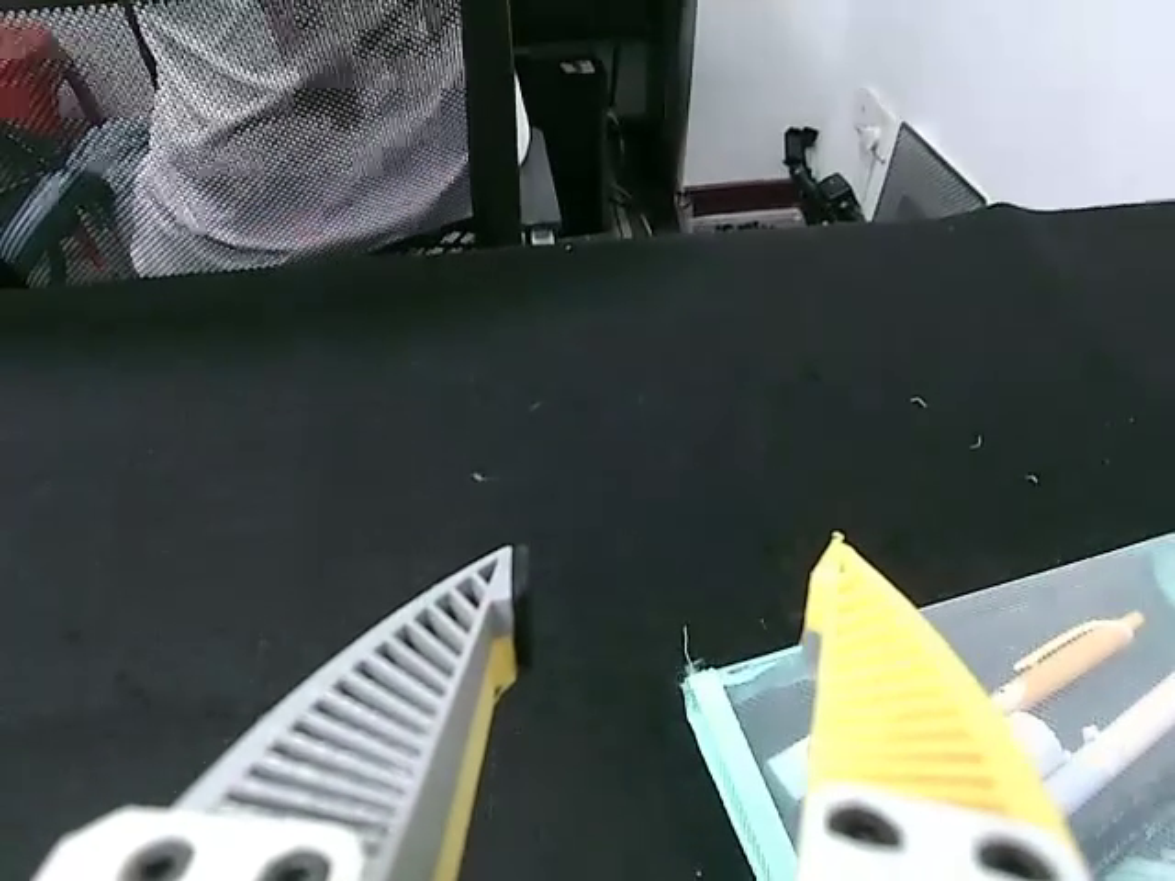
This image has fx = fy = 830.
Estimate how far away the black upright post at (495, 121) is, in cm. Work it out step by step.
Real span ≈ 3.3 cm
Opposite edges: (468, 123), (514, 121)
Span in the image = √((514 − 468)² + (123 − 121)²) = 46 px
Depth = focal length × real span / span in the image = 830 × 3.3 / 46 = 59.5 cm
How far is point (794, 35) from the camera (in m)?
1.635
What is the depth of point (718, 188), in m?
1.836
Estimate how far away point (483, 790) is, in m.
0.278
